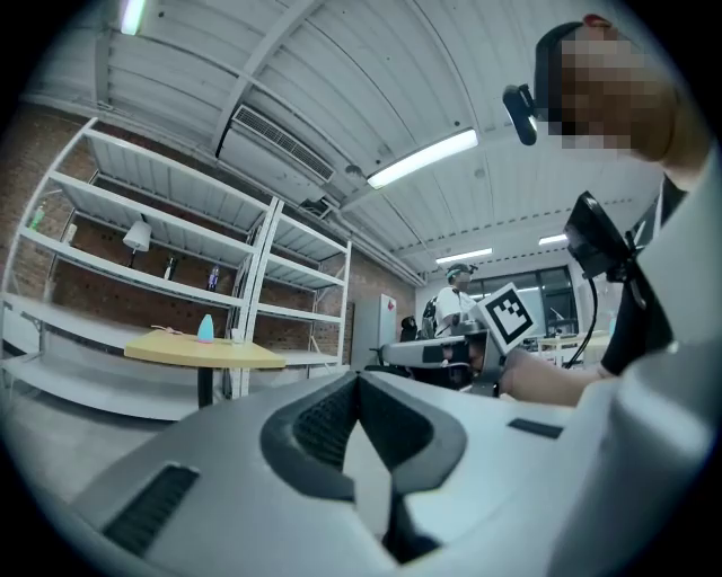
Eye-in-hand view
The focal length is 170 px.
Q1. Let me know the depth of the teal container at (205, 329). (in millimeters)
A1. ~657 millimeters

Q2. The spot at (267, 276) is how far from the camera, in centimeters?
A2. ~181.7 centimeters

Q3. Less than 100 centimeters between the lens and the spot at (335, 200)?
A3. No

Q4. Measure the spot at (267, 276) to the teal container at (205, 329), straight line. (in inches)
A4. ~49.1 inches

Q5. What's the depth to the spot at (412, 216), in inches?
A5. ~109.7 inches

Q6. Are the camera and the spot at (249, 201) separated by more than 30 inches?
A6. Yes

